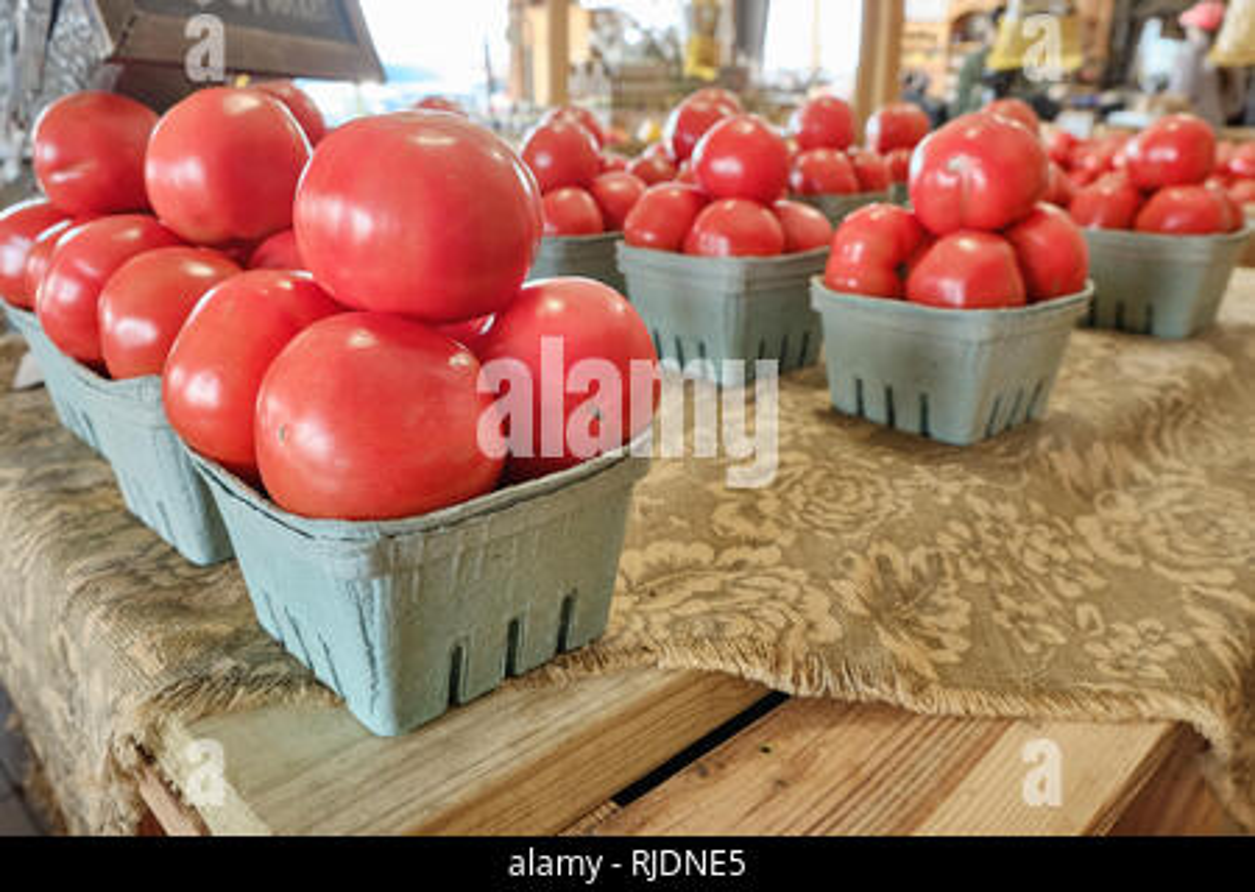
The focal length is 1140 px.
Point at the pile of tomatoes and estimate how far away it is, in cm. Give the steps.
Pixel: (966, 227)
Opposite edges: (829, 266), (1061, 210)
Size in pixels = √((1061 − 829)² + (266 − 210)²) = 239 px
Actual size ≈ 13.5 cm
Depth = focal length × actual size / size in pixels = 1140 × 13.5 / 239 = 64.4 cm
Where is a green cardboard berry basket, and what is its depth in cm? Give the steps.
Pixel: (433, 586)
Opposite edges: (255, 609), (617, 558)
Size in pixels = √((617 − 255)² + (609 − 558)²) = 366 px
Actual size ≈ 12.3 cm
Depth = focal length × actual size / size in pixels = 1140 × 12.3 / 366 = 38.3 cm
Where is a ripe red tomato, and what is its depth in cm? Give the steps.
Pixel: (375, 422)
Opposite edges: (257, 413), (497, 433)
Size in pixels = √((497 − 257)² + (433 − 413)²) = 241 px
Actual size ≈ 7.6 cm
Depth = focal length × actual size / size in pixels = 1140 × 7.6 / 241 = 36.0 cm
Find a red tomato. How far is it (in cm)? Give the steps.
Pixel: (414, 216)
Opposite edges: (297, 196), (539, 238)
Size in pixels = √((539 − 297)² + (238 − 196)²) = 246 px
Actual size ≈ 8.0 cm
Depth = focal length × actual size / size in pixels = 1140 × 8.0 / 246 = 37.1 cm
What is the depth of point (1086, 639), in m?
0.50
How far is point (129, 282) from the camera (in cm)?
46.6
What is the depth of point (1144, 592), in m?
0.54
